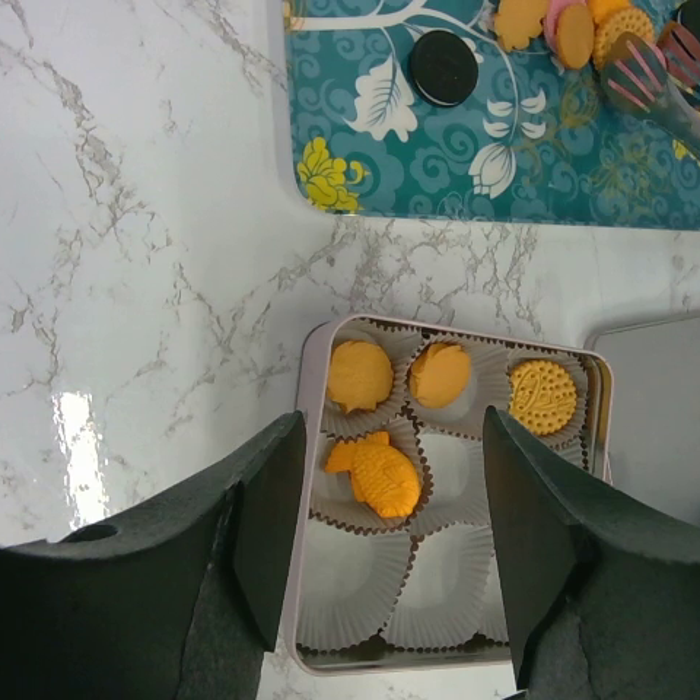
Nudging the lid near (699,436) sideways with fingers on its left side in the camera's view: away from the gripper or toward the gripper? Away from the gripper
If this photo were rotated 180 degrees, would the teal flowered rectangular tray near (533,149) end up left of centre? Yes
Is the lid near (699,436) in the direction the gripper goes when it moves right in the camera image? Yes
